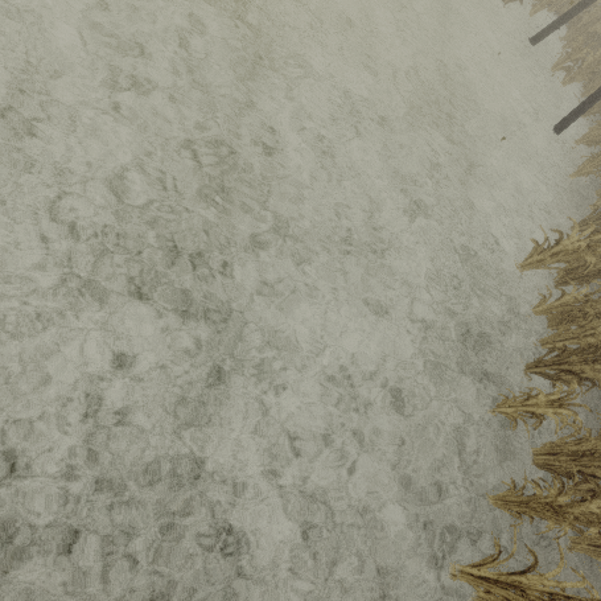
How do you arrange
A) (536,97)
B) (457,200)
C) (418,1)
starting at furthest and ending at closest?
1. (536,97)
2. (418,1)
3. (457,200)

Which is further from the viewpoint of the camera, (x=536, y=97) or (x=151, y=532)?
(x=536, y=97)

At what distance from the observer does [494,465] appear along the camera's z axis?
22.4 ft

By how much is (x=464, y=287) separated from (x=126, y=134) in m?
6.10

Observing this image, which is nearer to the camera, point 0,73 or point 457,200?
point 0,73

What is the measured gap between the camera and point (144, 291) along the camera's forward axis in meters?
4.72

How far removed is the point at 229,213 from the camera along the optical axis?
18.4ft

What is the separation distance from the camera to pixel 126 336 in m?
4.49

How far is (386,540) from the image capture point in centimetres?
548

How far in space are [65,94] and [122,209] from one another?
1.66m

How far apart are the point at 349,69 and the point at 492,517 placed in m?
8.01

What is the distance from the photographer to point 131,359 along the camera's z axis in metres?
4.46

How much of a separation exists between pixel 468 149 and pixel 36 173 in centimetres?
859

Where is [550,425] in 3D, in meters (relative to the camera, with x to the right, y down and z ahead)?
(4.30, 2.11, 7.81)

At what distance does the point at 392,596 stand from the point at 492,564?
1.28 m

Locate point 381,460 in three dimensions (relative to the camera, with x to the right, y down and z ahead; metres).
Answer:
(1.02, 2.02, 5.76)

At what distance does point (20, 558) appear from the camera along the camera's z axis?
362cm

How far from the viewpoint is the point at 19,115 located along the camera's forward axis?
4.49 meters

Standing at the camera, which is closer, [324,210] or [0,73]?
[0,73]

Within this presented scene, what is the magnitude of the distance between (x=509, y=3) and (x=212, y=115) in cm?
1397

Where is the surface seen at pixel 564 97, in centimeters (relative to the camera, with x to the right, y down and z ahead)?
(861, -671, 1358)

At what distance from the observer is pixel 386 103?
329 inches

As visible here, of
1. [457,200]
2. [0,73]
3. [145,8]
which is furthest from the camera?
[457,200]
